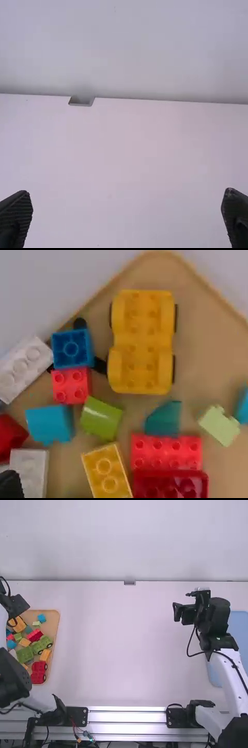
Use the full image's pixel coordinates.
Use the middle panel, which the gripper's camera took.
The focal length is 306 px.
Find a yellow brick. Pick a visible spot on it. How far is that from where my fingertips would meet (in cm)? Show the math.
Where the fingertips would meet: pixel (167, 486), depth ≈ 9.5 cm
Yellow brick: pixel (106, 474), depth ≈ 26.3 cm
Ahead = object depth - fingertip depth = 26.3 - 9.5 = 16.8 cm
Right of the fingertips ≈ -5.2 cm
Down from the fingertips ≈ 5.1 cm
Total distance = √(ahead² + right² + down²) = √(16.8² + (-5.2)² + 5.1²) = 18.3 cm
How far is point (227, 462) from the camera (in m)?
0.289
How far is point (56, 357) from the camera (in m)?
0.274
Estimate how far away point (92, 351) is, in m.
0.288
